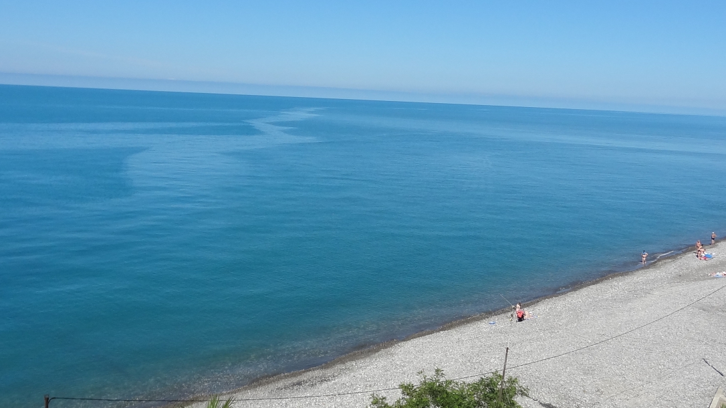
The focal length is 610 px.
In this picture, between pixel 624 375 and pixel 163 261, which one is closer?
pixel 624 375

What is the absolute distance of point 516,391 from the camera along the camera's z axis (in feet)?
61.2

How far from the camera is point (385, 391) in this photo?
30703 millimetres

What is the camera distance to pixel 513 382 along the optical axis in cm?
1949

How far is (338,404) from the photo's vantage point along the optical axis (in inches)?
1164

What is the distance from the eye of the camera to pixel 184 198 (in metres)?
80.4

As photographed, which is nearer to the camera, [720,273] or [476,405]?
[476,405]

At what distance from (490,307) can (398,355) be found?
12.4m

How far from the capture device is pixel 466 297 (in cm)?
4778

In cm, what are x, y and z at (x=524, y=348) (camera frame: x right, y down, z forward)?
(979, 874, 3580)

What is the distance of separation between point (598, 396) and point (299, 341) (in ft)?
61.9

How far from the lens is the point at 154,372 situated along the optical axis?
34.9 meters

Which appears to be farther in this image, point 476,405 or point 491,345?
point 491,345

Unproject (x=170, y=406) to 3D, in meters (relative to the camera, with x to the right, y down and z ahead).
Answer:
(-9.81, 10.38, 31.34)

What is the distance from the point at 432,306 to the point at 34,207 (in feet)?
166

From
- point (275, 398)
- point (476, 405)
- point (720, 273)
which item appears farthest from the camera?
point (720, 273)

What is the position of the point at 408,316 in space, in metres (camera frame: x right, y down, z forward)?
(3.34, 8.27, 43.89)

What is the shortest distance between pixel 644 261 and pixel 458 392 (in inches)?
1866

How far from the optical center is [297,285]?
49.5 meters

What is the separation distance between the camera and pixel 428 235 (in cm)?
6619

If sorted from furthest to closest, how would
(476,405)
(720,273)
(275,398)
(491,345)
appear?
(720,273)
(491,345)
(275,398)
(476,405)

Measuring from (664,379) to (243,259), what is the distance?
122 feet

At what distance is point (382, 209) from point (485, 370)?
48.0 metres
